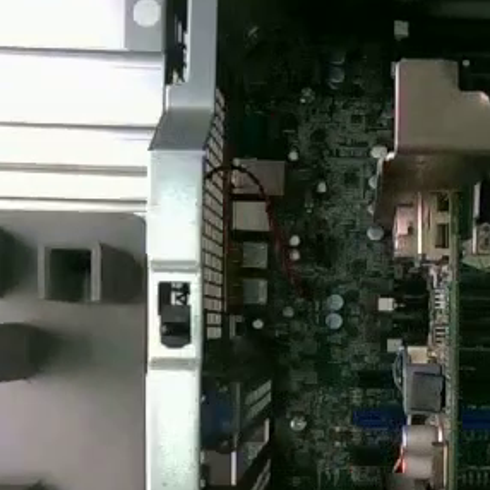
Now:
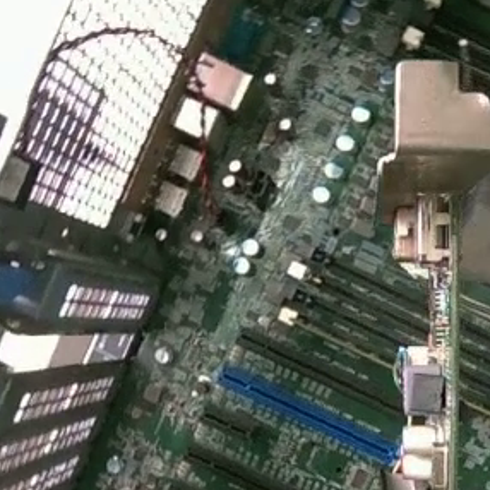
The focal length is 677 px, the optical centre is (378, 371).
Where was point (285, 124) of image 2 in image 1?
[321, 187]
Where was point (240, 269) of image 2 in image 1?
[335, 324]
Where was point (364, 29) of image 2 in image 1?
[350, 81]
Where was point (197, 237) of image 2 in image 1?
[289, 313]
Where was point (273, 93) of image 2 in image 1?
[296, 166]
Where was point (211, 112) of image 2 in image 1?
[263, 205]
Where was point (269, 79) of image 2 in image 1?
[293, 156]
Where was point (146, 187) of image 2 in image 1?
[231, 290]
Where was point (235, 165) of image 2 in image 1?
[295, 239]
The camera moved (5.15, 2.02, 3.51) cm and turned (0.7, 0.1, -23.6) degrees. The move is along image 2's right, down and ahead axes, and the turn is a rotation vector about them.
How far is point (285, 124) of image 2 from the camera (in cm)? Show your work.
In image 1: (321, 187)
Lens distortion: small
With the camera's turn undone = (321, 187) rotated by (-0.7, -0.1, 23.6) degrees = (397, 188)
Disparity in x = 397 - 285 = 112 px
Pixels from centre = 397 - 378 = 19 px
Depth = (focal length × move right - pixels from centre × move ahead) / disparity = (677 × 5.15 - 19 × 3.51) / 112 = (3486.55 - 66.69) / 112 = 3419.86 / 112 = 30.5 cm
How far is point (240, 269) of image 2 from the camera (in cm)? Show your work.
In image 1: (335, 324)
Lens distortion: small
With the camera's turn undone = (335, 324) rotated by (-0.7, -0.1, 23.6) degrees = (355, 319)
Disparity in x = 355 - 240 = 115 px
Pixels from centre = 355 - 378 = -23 px
Depth = (focal length × move right - pixels from centre × move ahead) / disparity = (677 × 5.15 - (-23) × 3.51) / 115 = (3486.55 - (-80.73)) / 115 = 3567.28 / 115 = 31.0 cm
